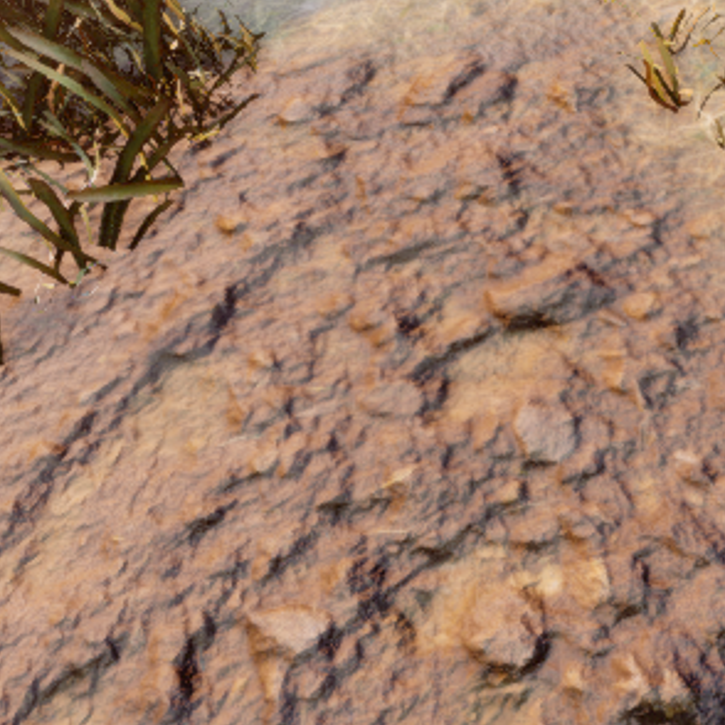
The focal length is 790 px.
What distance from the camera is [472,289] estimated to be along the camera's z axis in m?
2.82

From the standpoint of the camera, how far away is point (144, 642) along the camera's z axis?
2.26m

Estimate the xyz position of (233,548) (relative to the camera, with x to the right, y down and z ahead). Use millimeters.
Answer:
(-331, 499, 2366)

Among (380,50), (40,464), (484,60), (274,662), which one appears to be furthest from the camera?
(380,50)

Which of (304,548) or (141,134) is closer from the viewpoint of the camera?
(304,548)

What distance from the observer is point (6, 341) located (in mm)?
3242

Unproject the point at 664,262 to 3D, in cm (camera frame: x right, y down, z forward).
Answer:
(109, -36, 268)

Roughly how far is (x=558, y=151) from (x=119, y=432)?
6.52 feet

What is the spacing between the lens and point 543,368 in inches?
98.9

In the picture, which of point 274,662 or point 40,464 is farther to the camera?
point 40,464

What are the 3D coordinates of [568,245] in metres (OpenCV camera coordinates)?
(0.78, -0.44, 2.85)

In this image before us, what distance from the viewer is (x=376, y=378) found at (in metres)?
2.65

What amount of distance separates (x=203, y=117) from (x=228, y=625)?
2.66m

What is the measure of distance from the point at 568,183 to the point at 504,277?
58cm

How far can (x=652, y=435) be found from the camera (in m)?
2.26

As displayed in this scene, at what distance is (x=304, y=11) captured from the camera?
4.56m

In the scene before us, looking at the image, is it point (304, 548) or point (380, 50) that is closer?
point (304, 548)

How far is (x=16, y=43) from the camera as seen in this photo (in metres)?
4.63

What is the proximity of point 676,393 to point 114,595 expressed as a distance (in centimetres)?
168

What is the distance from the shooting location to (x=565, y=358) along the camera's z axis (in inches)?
99.1

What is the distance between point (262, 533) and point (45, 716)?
2.05 ft

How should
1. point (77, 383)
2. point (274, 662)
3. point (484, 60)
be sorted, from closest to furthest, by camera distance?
point (274, 662) < point (77, 383) < point (484, 60)

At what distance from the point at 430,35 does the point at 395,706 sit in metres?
3.32
